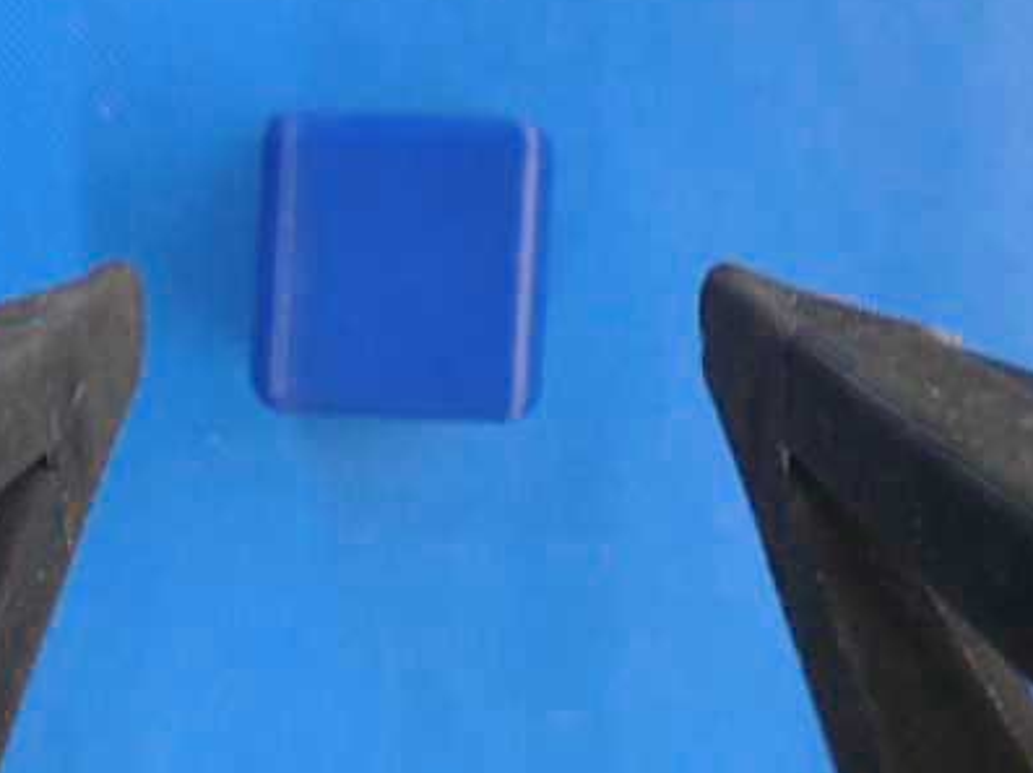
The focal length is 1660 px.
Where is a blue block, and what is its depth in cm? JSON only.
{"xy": [396, 266], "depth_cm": 22.1}
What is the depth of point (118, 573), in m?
0.259
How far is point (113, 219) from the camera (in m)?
0.258
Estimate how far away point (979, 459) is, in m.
0.104
